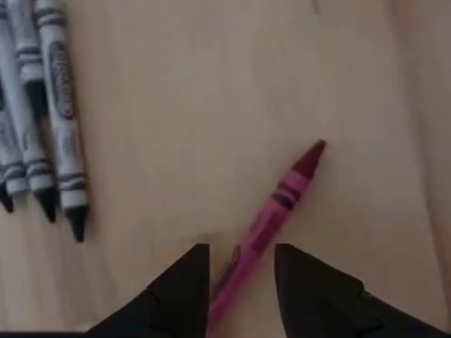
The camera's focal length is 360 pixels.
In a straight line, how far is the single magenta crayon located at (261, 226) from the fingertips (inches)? 0.6 in
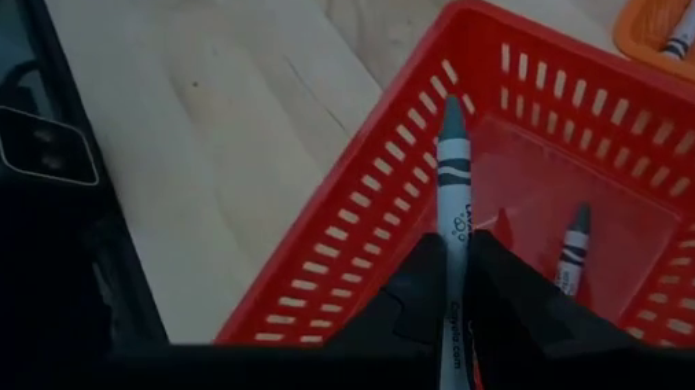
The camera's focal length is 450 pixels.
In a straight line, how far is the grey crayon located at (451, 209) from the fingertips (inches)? 0.5 in
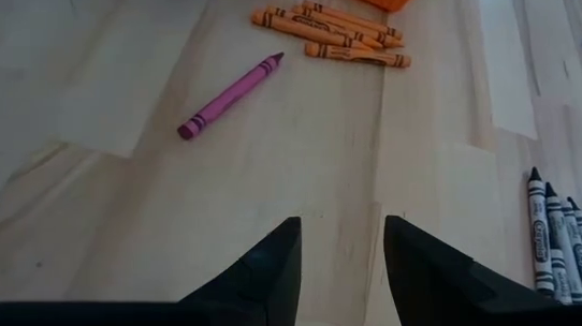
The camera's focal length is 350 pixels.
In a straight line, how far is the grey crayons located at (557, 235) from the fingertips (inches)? 7.8 in
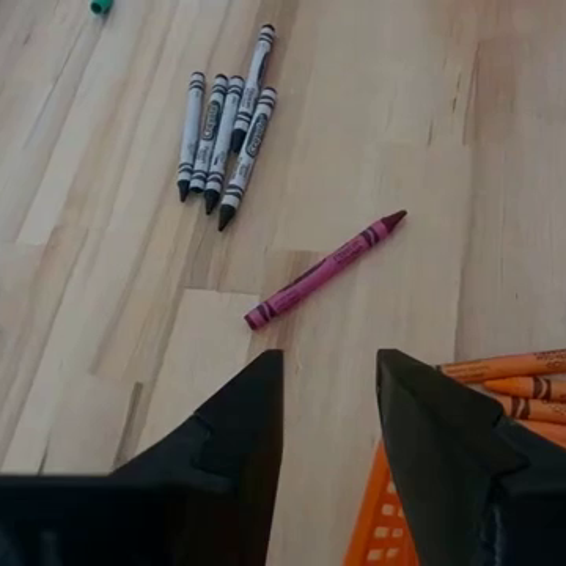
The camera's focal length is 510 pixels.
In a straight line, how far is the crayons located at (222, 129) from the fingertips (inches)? 8.4 in
